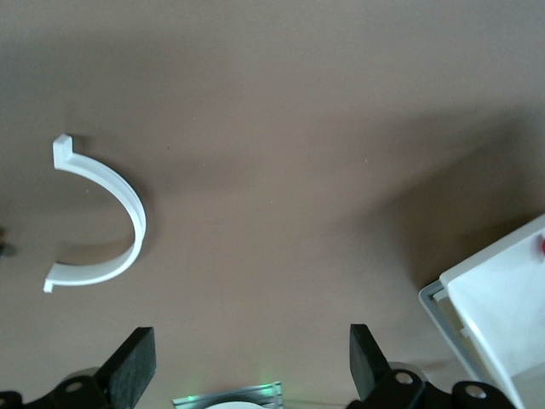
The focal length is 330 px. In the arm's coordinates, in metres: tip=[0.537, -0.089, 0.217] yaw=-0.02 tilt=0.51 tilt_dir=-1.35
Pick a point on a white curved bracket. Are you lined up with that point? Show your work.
White curved bracket: pixel (63, 274)
Spot straight below the gripper: (235, 152)
Offset right in the image ≈ -0.215 m
Offset up in the image ≈ -0.132 m
Image right, in the arm's axes = (cos(yaw), sin(yaw)) = (cos(-0.02), sin(-0.02)) = (1.000, -0.020)
Image up, in the arm's axes = (-sin(yaw), cos(yaw)) = (0.020, 1.000)
Move = offset right * image right + offset up * image up = -0.215 * (1.000, -0.020) + (-0.132) * (0.020, 1.000) = (-0.218, -0.128) m
Target = tip + move = (0.537, -0.089) + (-0.218, -0.128) = (0.319, -0.217) m
Length of the move = sqrt((-0.218)^2 + (-0.128)^2) = 0.253 m
Lined up (within 0.02 m)? 0.253 >= 0.02, so no
